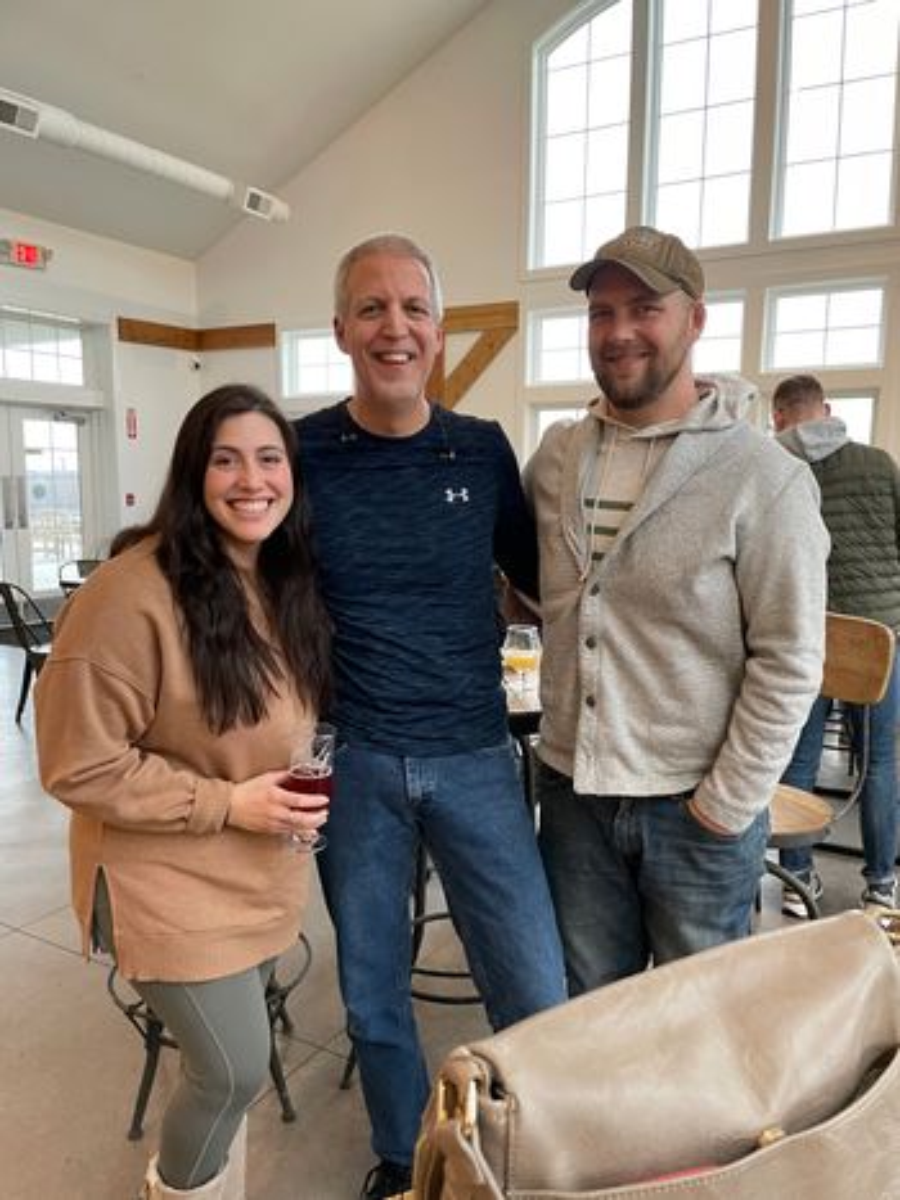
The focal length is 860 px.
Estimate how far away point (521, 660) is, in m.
2.514
